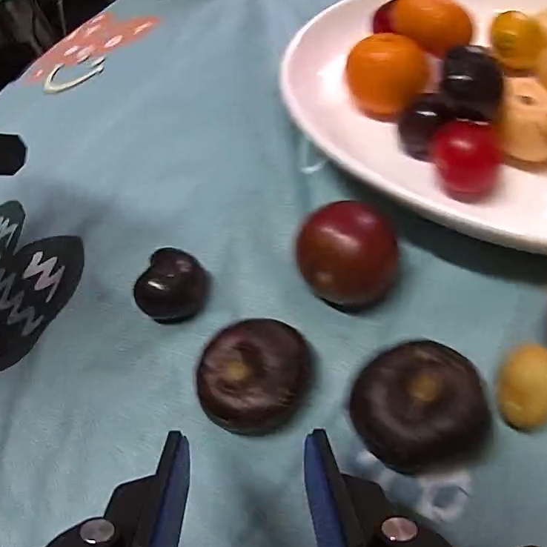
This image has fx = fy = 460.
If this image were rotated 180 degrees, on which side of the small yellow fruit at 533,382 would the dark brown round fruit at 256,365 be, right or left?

right

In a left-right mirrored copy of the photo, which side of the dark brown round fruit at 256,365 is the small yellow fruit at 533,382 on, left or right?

left

